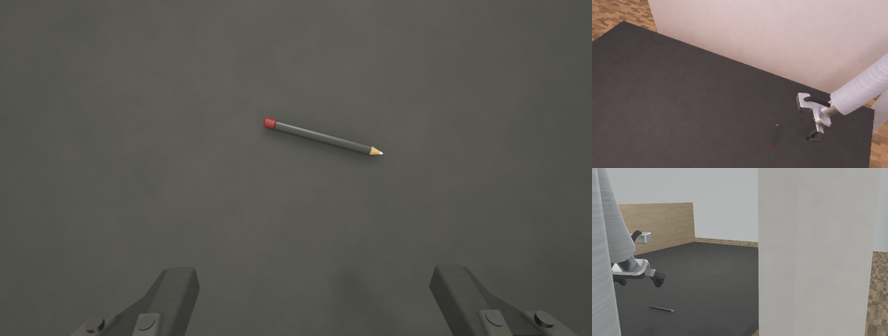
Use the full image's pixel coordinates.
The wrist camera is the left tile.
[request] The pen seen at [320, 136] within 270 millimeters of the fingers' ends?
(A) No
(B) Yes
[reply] B
